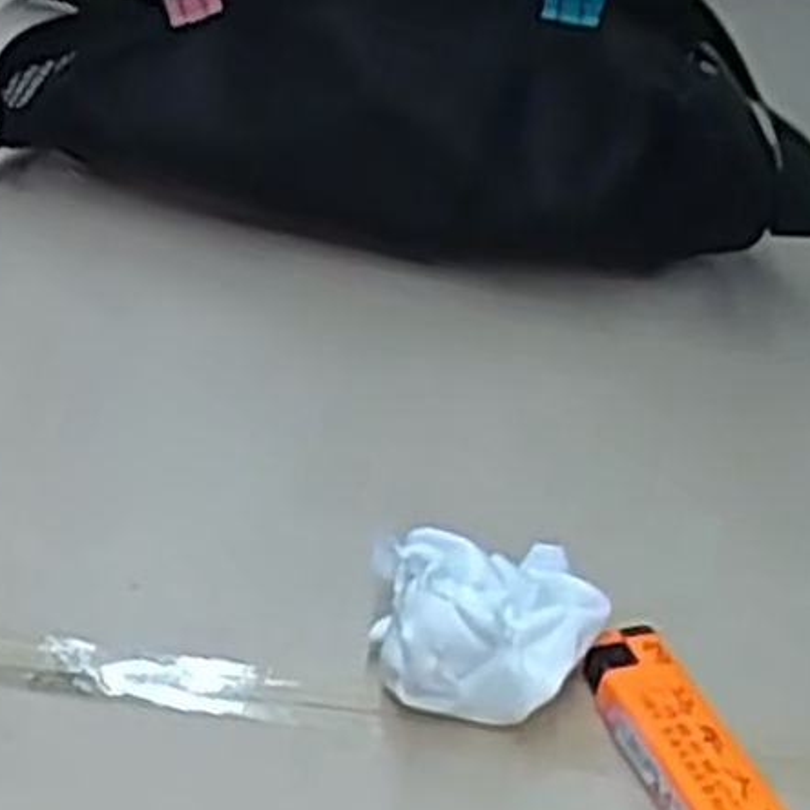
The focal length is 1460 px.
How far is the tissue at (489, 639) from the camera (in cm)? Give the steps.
Edge pixels: (370, 627), (604, 627)
Actual span ≈ 5.7 cm
Span in pixels = 604 − 370 = 234 px
Depth = focal length × actual span / span in pixels = 1460 × 5.7 / 234 = 35.6 cm
